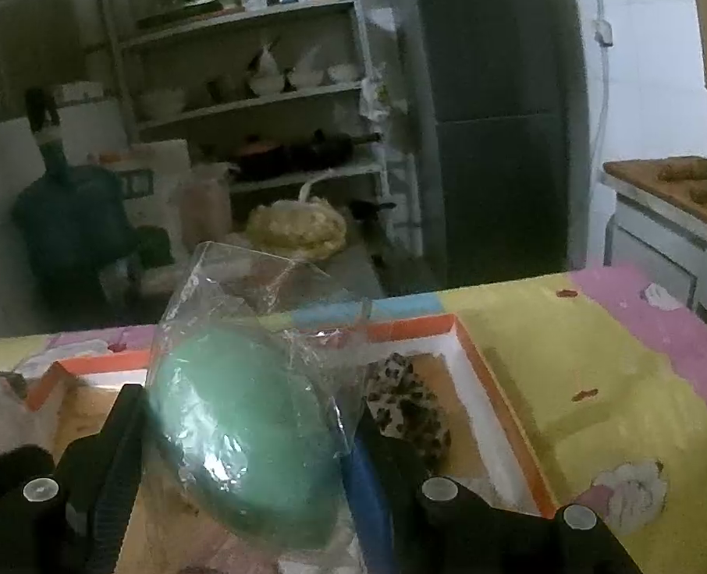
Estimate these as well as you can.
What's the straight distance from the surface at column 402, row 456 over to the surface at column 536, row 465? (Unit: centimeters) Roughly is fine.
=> 13 centimeters or so.
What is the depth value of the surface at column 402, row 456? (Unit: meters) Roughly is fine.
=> Somewhere near 0.09 meters.
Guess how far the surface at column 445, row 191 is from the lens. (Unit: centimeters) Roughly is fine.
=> It's 180 centimeters away.
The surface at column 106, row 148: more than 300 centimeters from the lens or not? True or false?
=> False.
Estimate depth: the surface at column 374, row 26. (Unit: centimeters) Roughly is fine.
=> 194 centimeters from the camera.
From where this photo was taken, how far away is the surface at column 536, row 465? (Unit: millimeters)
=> Close to 196 millimeters.
